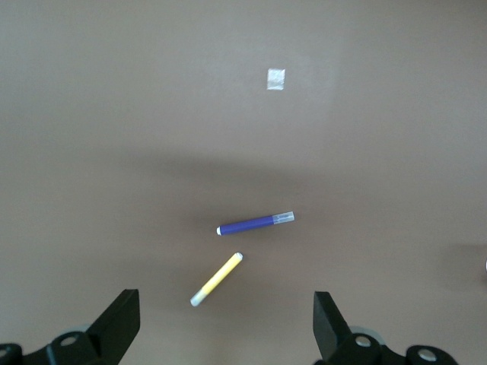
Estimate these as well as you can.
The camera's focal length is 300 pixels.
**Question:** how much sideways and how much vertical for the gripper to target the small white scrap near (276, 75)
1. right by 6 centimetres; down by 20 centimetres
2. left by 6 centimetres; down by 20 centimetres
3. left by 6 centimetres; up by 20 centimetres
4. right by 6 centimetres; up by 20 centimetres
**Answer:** 4

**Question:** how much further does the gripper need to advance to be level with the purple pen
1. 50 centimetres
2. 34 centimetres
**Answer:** 2

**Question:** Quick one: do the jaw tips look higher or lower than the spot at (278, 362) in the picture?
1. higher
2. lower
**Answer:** 1

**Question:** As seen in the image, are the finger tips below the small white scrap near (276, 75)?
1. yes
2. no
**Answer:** 1

